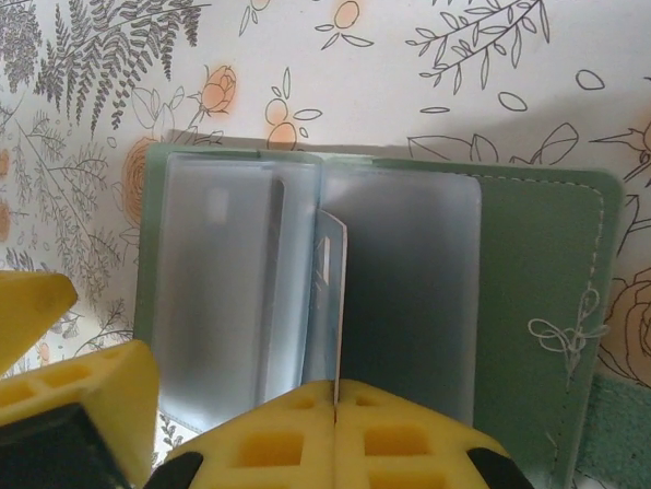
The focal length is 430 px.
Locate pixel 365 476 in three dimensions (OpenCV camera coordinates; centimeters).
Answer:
(0.5, 3.1, 5.7)

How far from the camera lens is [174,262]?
16.5 centimetres

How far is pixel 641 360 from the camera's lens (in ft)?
0.28

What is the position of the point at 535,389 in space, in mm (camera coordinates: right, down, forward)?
(47, 32, 95)

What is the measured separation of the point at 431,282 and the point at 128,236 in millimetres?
148

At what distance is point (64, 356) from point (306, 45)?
0.693 ft

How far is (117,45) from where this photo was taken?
200 mm

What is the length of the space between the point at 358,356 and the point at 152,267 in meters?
0.10

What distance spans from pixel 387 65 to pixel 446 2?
21 millimetres

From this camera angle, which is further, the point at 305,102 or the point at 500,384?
the point at 305,102

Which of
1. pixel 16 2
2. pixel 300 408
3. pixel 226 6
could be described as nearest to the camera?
pixel 300 408

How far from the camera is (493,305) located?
3.92 inches

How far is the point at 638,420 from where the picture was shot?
0.277ft

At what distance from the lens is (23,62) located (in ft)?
0.87

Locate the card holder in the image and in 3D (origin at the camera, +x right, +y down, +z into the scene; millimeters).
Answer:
(533, 271), at (46, 6, 94)

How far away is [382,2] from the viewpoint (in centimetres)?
11.7

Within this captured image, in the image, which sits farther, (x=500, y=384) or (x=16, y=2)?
(x=16, y=2)

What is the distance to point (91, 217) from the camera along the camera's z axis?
0.21 m
